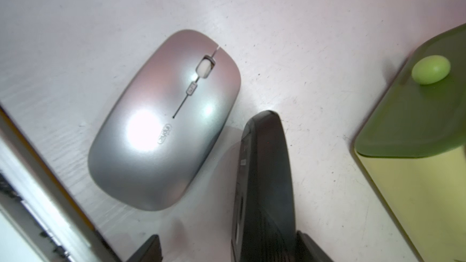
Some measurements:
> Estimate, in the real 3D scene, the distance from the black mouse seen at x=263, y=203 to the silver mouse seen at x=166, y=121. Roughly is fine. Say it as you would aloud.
sixty-three millimetres
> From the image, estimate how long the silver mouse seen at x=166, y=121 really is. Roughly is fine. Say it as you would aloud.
one hundred two millimetres
